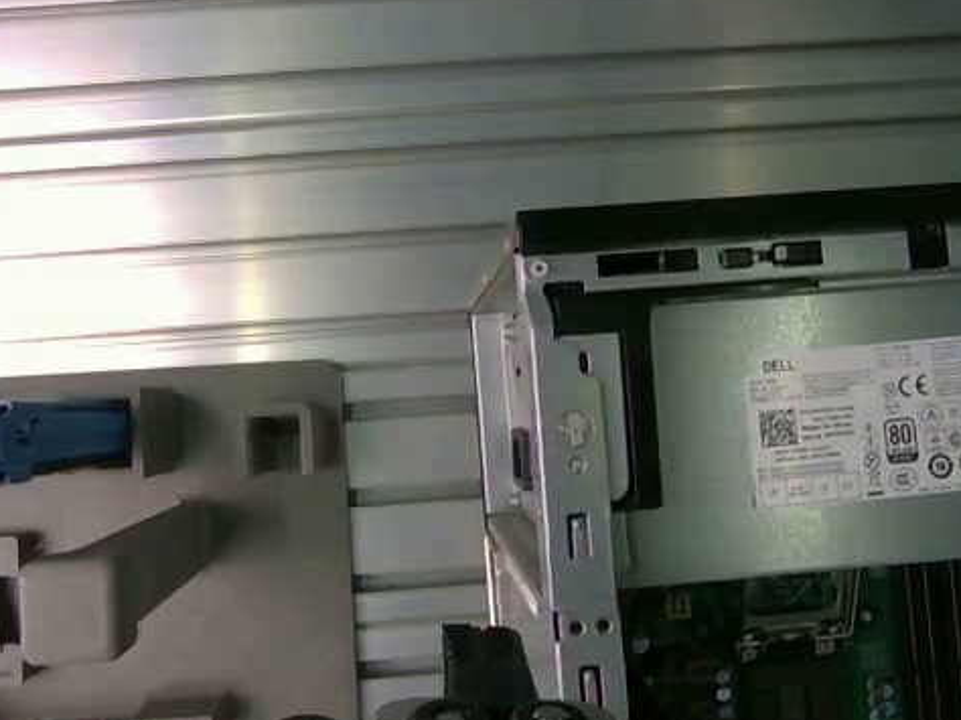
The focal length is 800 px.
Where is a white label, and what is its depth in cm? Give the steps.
Pixel: (899, 416)
Edge pixels: (879, 345), (893, 496)
Size in the image = √((893 - 879)² + (496 - 345)²) = 152 px
Real size ≈ 4.2 cm
Distance = focal length × real size / size in the image = 800 × 4.2 / 152 = 22.1 cm
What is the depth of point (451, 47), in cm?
38.3
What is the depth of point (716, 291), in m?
0.215
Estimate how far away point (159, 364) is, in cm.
37.3
